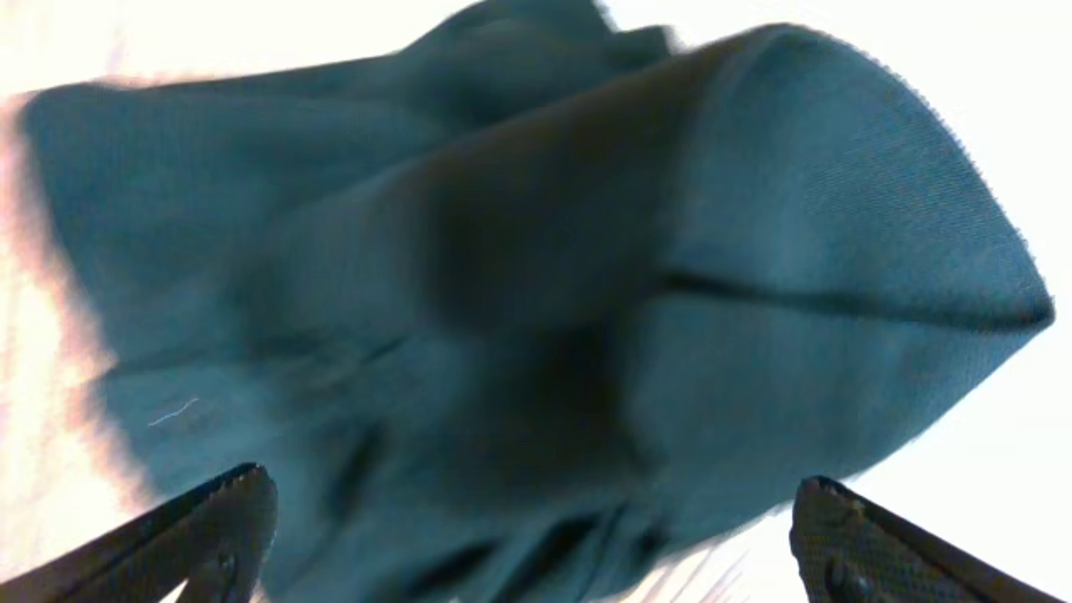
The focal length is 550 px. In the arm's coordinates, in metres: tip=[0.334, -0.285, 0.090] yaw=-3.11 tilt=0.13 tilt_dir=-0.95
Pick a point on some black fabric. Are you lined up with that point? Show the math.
Black fabric: at (548, 278)
Where the gripper would land: (557, 305)
Error right in the picture ≈ -0.003 m
Error up in the picture ≈ 0.009 m
Picture right, in the arm's axes = (cos(yaw), sin(yaw)) = (cos(-3.11), sin(-3.11)) = (-1.000, -0.032)
Picture up, in the arm's axes = (-sin(yaw), cos(yaw)) = (0.032, -1.000)
Move = error right · picture right + error up · picture up = -0.003 · (-1.000, -0.032) + 0.009 · (0.032, -1.000) = (0.003, -0.009) m
New position = tip + move = (0.334, -0.285) + (0.003, -0.009) = (0.337, -0.294) m
Length of the move = √(0.003² + (-0.009)²) = 0.009 m
Lined up (within 0.02 m)? 0.009 < 0.02, so yes
